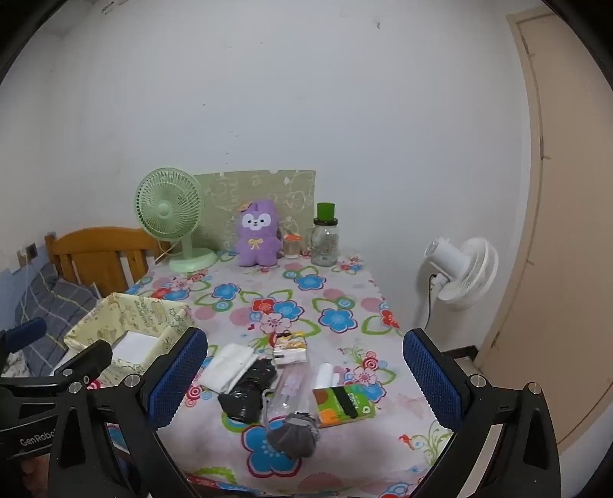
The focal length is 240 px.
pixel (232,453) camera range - 8 in
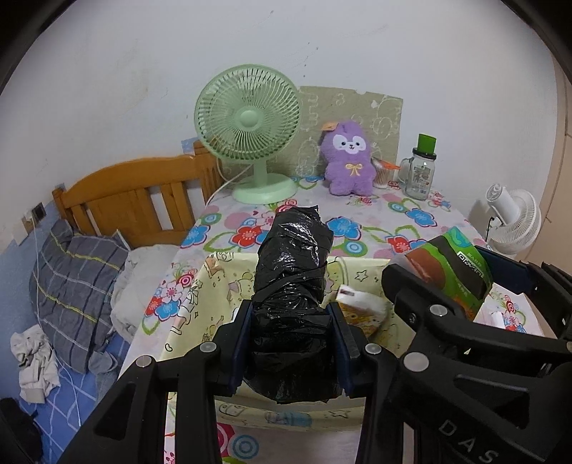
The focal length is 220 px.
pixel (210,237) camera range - 16 in
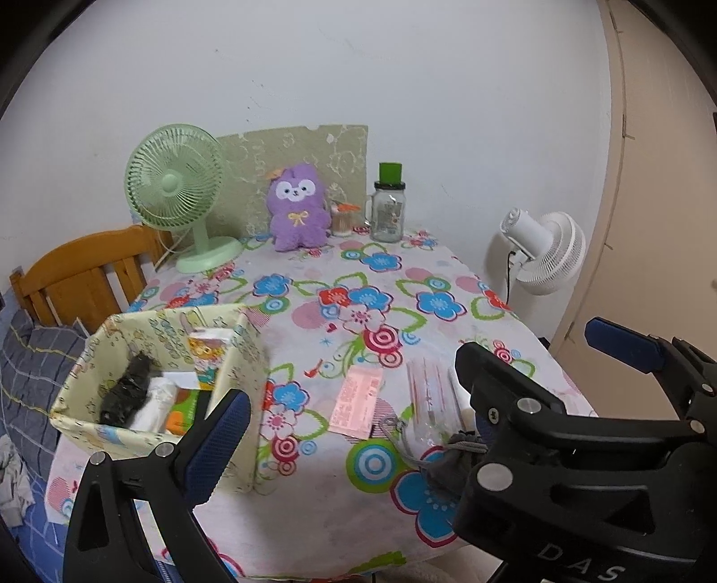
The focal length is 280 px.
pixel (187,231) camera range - 24 in
